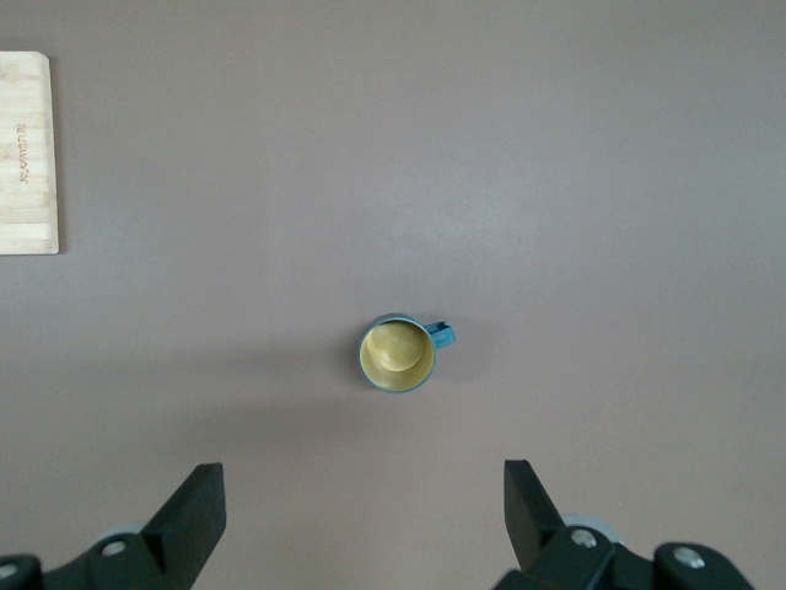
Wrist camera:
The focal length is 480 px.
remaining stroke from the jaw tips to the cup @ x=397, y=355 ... 42.5 cm.
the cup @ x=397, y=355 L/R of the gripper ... Right.
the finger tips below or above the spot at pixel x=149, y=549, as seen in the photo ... Above.
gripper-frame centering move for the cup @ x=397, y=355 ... Right by 1.6 cm, then down by 6.3 cm.
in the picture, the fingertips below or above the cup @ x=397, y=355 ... Below.
